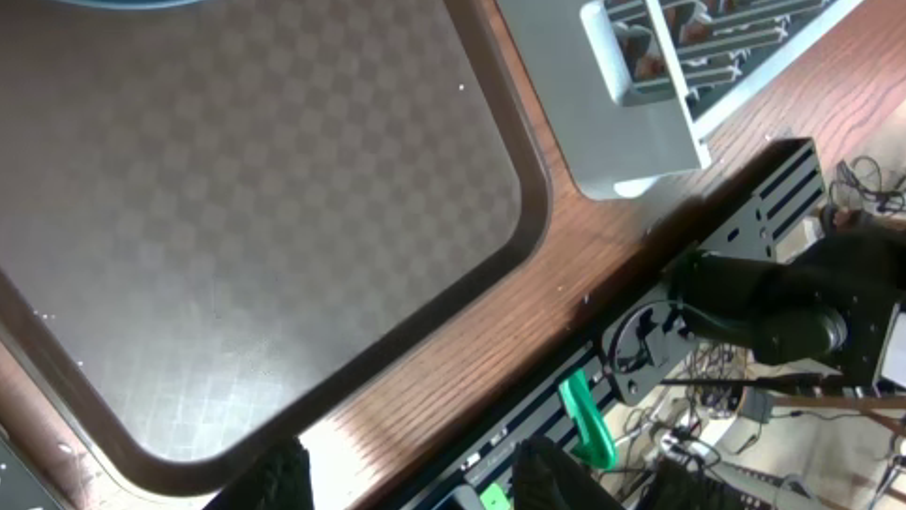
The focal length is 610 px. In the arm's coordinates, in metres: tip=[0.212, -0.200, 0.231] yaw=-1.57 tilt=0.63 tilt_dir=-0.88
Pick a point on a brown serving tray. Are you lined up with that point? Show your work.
Brown serving tray: at (216, 186)
Where the gripper would land if lowered straight down: (168, 287)
Gap right in the image ≈ 0.024 m
Gap up in the image ≈ 0.051 m
Image right, in the arm's axes = (cos(yaw), sin(yaw)) = (cos(-1.57), sin(-1.57)) = (0.001, -1.000)
Image up, in the arm's axes = (-sin(yaw), cos(yaw)) = (1.000, 0.001)
Move = gap right × image right + gap up × image up = 0.024 × (0.001, -1.000) + 0.051 × (1.000, 0.001) = (0.051, -0.024) m
Goal = tip + move = (0.212, -0.200) + (0.051, -0.024) = (0.263, -0.224) m
Distance to move = √(0.051² + (-0.024)²) = 0.056 m
Lined up (within 0.02 m)? 0.056 ≥ 0.02, so no
